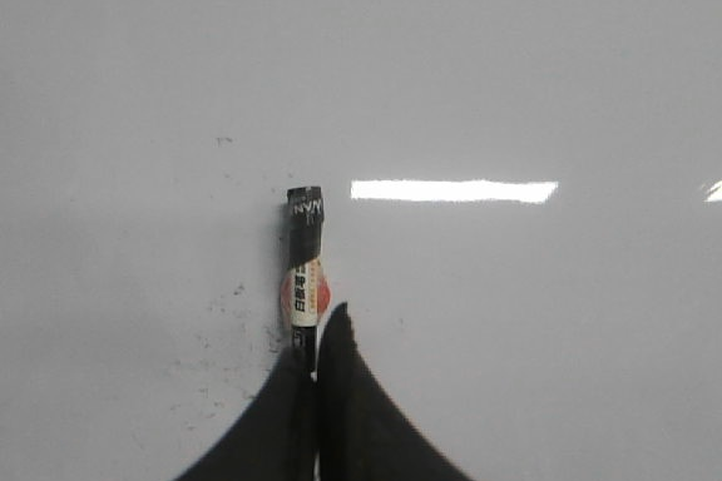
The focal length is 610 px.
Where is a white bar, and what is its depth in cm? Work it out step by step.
Position in the image: (469, 191)
Edges: (351, 189), (552, 192)
Size in the image = √((552 - 351)² + (192 - 189)²) = 201 px
Physical size ≈ 12.1 cm
Distance from the camera = focal length · physical size / size in the image = 610 · 12.1 / 201 = 36.7 cm
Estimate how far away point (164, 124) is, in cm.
36.6
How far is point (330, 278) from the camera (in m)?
0.377
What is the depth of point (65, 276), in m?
0.372
